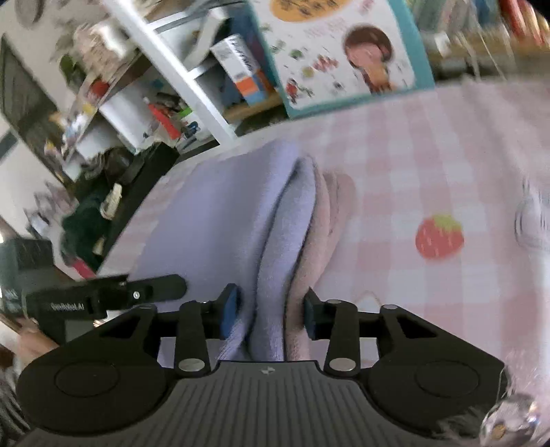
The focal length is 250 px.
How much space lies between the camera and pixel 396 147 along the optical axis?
235 millimetres

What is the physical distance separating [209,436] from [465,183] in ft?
0.75

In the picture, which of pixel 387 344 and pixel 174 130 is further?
pixel 174 130

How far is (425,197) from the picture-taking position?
17.9 cm

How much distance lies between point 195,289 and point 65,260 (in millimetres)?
840

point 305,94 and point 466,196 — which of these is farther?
point 305,94

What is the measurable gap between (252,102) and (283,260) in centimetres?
42.1

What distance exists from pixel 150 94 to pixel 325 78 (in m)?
0.75

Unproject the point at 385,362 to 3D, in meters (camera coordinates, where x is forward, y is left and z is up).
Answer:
(0.053, -0.030, -0.033)

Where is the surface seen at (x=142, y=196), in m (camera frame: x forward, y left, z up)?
(0.585, 0.308, 0.081)

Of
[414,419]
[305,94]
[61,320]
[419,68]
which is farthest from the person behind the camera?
[305,94]

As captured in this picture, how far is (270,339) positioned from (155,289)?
10.0 centimetres

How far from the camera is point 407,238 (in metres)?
0.17

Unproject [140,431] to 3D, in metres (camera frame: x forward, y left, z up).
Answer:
(0.033, 0.024, -0.038)

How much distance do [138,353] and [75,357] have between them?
19 mm

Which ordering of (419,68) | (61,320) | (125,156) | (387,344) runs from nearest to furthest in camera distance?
(387,344) → (61,320) → (419,68) → (125,156)

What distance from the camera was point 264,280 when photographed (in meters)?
0.13

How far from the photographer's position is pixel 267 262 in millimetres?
134

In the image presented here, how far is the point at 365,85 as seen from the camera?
0.31 metres

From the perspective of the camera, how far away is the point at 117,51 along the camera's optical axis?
0.38 metres

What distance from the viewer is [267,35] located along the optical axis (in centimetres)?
33.6

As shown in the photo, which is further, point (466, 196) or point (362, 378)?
point (466, 196)

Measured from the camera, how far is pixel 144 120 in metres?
0.78
